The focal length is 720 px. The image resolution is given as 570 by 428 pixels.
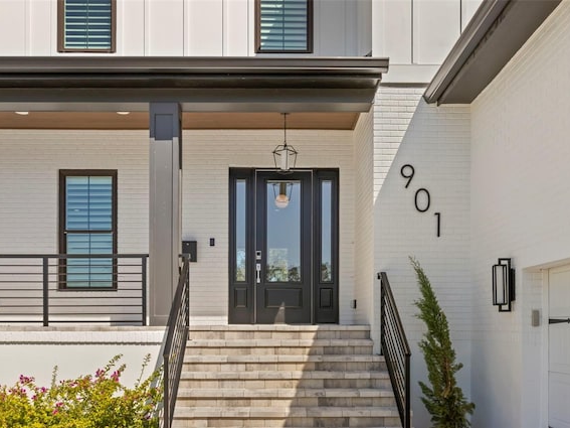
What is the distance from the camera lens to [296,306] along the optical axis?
30.6 feet

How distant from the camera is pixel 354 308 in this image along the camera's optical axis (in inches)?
361

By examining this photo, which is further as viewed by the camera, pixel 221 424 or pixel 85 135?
pixel 85 135

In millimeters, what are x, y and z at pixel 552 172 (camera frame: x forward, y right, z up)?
(5600, 2094, 323)

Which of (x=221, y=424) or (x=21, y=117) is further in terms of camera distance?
(x=21, y=117)

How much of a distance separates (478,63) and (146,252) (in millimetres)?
4975

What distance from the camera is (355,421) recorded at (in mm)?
6643

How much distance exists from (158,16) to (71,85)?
166cm

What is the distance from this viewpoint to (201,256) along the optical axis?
30.6 ft

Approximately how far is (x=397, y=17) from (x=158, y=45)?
287 cm

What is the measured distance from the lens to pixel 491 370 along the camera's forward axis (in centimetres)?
698

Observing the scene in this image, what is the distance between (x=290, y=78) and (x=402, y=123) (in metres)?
1.33

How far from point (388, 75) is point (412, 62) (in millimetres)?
304

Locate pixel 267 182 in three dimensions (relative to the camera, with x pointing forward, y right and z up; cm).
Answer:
(941, -23, 41)

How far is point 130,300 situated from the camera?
30.5 feet

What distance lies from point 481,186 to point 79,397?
4.43 metres

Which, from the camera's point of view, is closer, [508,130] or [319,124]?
[508,130]

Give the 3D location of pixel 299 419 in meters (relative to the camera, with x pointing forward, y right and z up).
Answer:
(6.67, 0.13, -1.91)

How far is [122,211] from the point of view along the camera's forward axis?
30.8 ft

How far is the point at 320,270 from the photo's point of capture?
934 cm

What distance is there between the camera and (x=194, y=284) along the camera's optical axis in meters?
9.29
